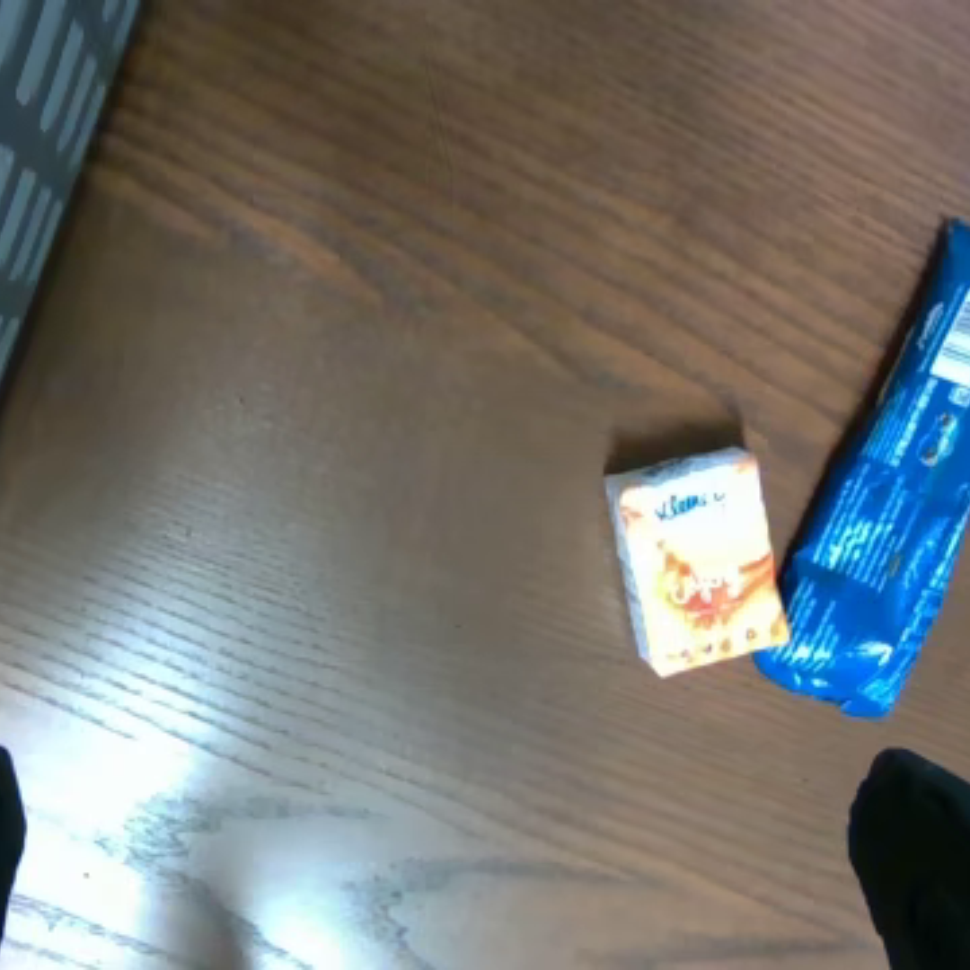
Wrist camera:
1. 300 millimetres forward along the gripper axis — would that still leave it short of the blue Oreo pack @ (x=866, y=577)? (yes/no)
no
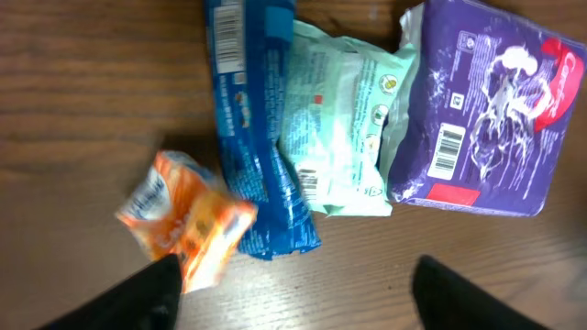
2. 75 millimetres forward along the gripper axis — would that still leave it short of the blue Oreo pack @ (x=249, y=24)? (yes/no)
yes
